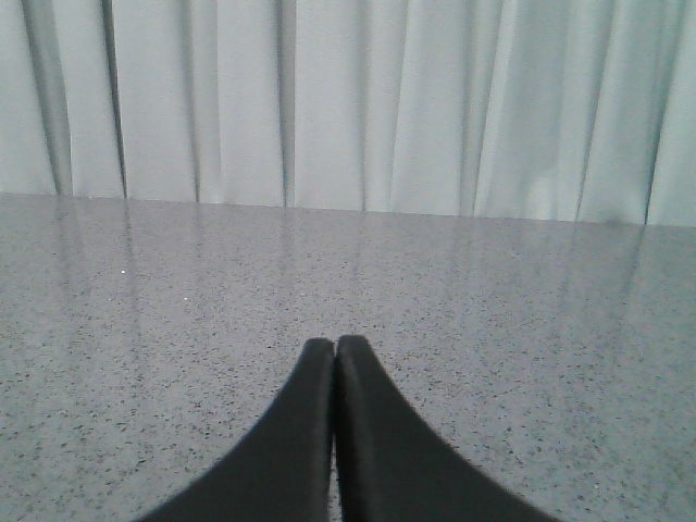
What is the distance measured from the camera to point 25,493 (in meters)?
0.260

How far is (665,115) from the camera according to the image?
714 mm

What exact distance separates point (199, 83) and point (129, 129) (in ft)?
0.393

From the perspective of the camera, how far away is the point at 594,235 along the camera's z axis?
693 mm

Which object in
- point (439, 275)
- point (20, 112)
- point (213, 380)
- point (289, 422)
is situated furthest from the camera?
point (20, 112)

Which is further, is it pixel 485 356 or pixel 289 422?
pixel 485 356

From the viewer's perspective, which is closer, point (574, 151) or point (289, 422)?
point (289, 422)

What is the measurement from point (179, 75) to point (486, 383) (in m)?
0.605

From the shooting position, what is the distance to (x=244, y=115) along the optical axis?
752mm

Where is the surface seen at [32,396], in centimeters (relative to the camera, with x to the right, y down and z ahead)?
(-18.6, 9.8, 33.7)

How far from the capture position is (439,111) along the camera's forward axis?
730 mm

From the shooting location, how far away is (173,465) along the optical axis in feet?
0.914

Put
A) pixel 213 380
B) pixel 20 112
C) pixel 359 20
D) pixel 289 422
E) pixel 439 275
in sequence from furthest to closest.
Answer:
pixel 20 112 → pixel 359 20 → pixel 439 275 → pixel 213 380 → pixel 289 422

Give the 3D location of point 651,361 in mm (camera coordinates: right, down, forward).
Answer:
(230, 89, 390)

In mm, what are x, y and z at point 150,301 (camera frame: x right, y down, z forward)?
(-157, 55, 467)

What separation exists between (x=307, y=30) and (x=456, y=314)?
0.449 meters

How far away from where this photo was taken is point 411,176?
0.759 metres

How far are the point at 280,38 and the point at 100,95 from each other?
0.885 feet

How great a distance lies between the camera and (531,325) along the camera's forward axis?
0.441 meters

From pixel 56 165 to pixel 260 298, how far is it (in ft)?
1.728

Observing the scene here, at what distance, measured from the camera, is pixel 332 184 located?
773 mm

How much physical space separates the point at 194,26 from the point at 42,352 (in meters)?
0.524

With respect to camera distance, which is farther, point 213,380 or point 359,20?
point 359,20
